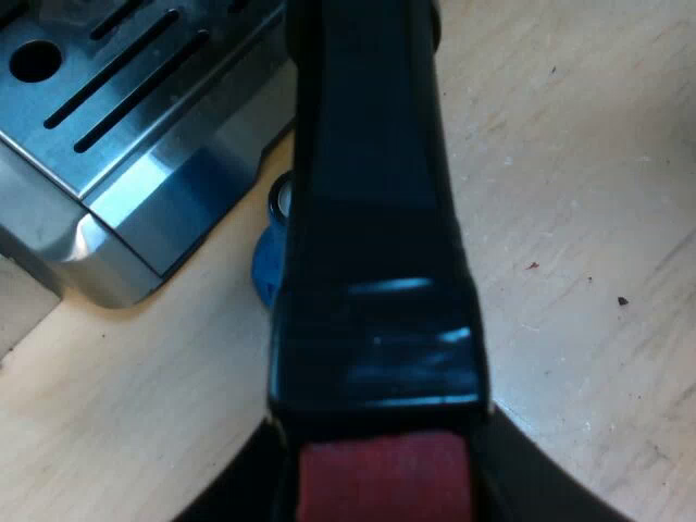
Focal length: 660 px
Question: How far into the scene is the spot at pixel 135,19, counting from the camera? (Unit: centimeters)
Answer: Looks like 25 centimeters.

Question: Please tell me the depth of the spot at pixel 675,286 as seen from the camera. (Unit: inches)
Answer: About 11 inches.

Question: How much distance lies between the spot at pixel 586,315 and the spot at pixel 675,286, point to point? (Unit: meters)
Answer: My estimate is 0.04 meters.

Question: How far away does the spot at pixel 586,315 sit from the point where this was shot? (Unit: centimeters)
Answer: Estimated at 27 centimeters.

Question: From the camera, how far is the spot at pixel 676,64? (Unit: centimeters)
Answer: Looks like 32 centimeters.

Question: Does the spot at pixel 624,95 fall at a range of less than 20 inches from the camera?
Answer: Yes

